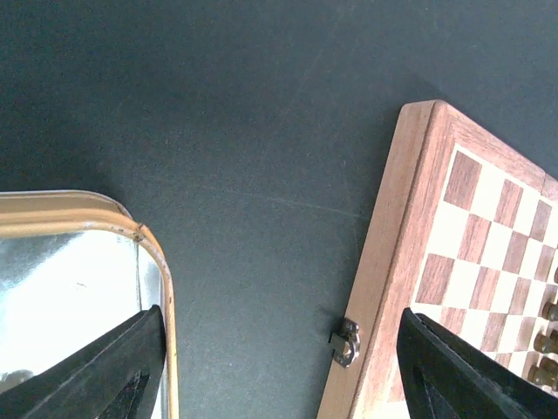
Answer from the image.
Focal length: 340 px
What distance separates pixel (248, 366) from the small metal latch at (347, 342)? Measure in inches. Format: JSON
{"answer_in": 2.2}
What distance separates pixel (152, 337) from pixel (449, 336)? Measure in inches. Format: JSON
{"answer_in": 2.8}
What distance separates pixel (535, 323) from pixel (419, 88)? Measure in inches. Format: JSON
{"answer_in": 9.2}
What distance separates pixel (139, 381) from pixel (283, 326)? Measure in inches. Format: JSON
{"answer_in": 4.2}
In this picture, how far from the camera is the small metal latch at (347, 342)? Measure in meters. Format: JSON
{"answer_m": 0.189}
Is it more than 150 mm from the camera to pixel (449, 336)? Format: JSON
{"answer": false}
